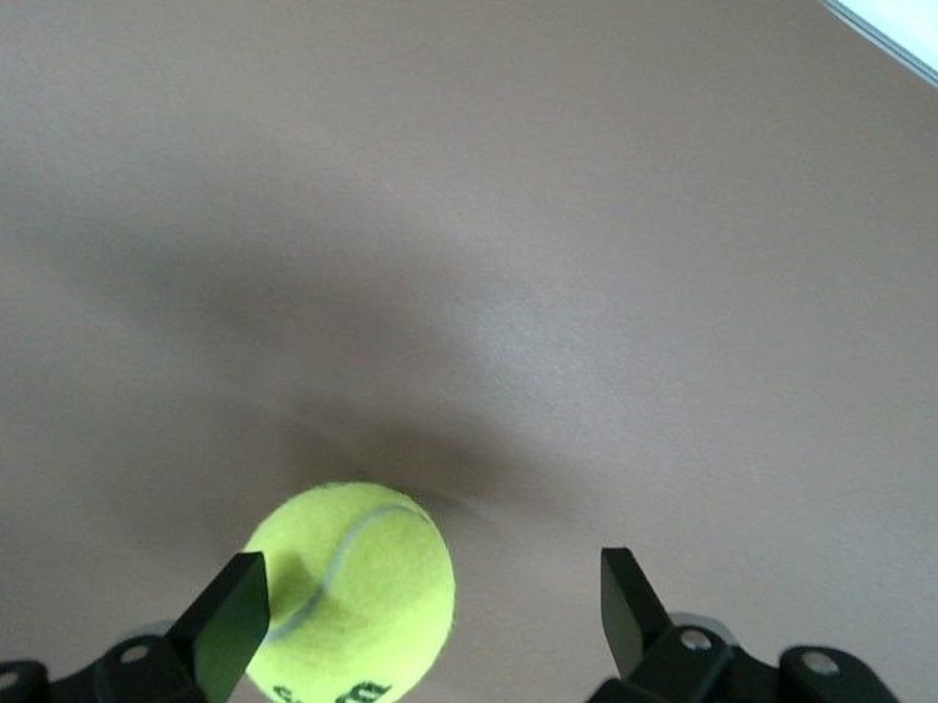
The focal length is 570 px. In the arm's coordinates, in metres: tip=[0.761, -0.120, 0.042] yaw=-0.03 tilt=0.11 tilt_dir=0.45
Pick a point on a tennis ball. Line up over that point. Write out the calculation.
Tennis ball: pixel (356, 557)
Going straight down, the gripper lands at: (435, 559)
Error right in the picture ≈ -0.022 m
Error up in the picture ≈ 0.005 m
Picture right, in the arm's axes = (cos(yaw), sin(yaw)) = (cos(-0.03), sin(-0.03)) = (1.000, -0.030)
Picture up, in the arm's axes = (-sin(yaw), cos(yaw)) = (0.030, 1.000)
Move = error right × picture right + error up × picture up = -0.022 × (1.000, -0.030) + 0.005 × (0.030, 1.000) = (-0.022, 0.006) m
New position = tip + move = (0.761, -0.120) + (-0.022, 0.006) = (0.739, -0.114) m
Distance to move = √((-0.022)² + 0.006²) = 0.023 m
Lined up before the move (within 0.02 m)? 0.023 ≥ 0.02, so no
